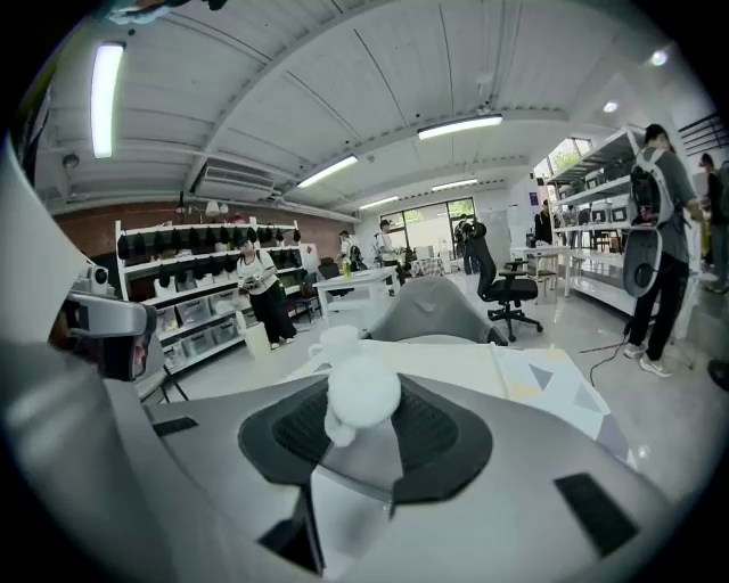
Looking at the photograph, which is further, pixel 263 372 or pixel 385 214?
pixel 385 214

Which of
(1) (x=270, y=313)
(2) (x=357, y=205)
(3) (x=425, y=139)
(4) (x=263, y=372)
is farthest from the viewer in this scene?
(2) (x=357, y=205)

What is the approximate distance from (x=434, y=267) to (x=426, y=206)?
105.38 inches

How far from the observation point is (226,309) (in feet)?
6.617

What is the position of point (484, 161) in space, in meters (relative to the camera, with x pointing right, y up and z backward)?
(2.832, 3.091, -3.062)

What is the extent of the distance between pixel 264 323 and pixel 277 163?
277.5cm

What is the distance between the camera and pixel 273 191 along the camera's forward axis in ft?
10.050

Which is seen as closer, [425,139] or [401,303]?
[401,303]

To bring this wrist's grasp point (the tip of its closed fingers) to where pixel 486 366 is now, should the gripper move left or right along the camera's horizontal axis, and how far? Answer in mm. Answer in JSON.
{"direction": "right", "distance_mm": 200}

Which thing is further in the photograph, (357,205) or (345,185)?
(357,205)

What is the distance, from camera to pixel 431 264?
3142mm

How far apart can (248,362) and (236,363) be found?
19.1cm

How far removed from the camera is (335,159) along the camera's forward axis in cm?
272.4

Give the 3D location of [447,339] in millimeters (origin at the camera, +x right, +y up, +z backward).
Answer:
(346, -215, -685)

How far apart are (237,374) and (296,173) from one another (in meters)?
3.636

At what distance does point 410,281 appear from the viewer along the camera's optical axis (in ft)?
2.687

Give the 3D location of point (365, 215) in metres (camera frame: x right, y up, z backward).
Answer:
(-0.044, 2.298, -5.081)

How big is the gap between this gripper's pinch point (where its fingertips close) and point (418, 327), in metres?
0.714

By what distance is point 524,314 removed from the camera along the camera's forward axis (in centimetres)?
162.8

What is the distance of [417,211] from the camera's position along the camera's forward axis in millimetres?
4838

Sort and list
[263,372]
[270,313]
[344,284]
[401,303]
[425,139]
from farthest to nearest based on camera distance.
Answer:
1. [425,139]
2. [270,313]
3. [263,372]
4. [344,284]
5. [401,303]

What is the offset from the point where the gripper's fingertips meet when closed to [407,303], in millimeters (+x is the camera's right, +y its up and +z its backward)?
(198, -11, -684)

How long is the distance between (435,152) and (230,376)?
5.005 meters

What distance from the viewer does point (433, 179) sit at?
3719 millimetres

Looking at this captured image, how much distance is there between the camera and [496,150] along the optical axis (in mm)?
2574

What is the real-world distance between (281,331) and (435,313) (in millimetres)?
2164

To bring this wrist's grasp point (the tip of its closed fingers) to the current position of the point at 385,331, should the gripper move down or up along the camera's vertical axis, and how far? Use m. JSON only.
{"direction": "down", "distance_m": 0.133}
